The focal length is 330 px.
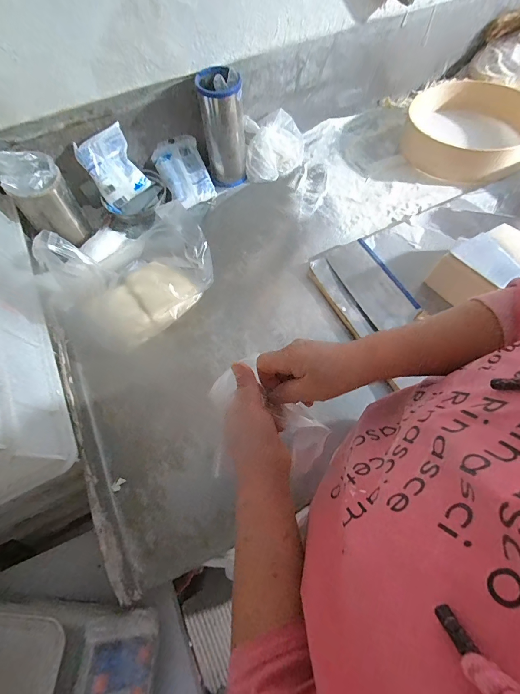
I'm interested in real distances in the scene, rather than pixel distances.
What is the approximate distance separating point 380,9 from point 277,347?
2.762 ft

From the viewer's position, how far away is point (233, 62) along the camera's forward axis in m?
0.697

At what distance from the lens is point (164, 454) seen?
1.744ft

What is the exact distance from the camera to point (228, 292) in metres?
0.676

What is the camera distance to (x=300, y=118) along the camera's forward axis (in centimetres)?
88.3

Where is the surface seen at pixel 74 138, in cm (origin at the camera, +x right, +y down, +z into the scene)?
(-37.8, -42.3, 67.0)

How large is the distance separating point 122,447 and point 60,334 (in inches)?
9.43

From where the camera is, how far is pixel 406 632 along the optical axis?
0.509 feet

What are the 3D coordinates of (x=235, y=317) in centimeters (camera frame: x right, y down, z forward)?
(-4.9, -5.8, 65.3)

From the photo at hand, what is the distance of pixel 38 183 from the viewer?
598 mm

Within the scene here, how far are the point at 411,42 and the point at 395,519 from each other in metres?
1.202

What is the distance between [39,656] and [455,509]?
1.577ft

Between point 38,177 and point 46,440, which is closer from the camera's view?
point 46,440

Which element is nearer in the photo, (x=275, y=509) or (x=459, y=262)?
(x=275, y=509)

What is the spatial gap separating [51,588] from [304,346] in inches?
20.53

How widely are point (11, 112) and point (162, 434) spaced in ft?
2.069

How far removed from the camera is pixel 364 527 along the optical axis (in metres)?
0.222

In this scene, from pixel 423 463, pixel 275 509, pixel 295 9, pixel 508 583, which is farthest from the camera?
pixel 295 9

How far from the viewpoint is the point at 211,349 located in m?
0.619

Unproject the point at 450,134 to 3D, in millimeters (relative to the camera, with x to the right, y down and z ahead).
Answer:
(564, -630, 978)

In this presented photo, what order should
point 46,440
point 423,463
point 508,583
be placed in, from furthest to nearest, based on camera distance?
point 46,440 > point 423,463 > point 508,583

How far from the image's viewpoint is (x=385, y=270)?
0.681 meters

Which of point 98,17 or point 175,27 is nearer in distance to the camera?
point 98,17
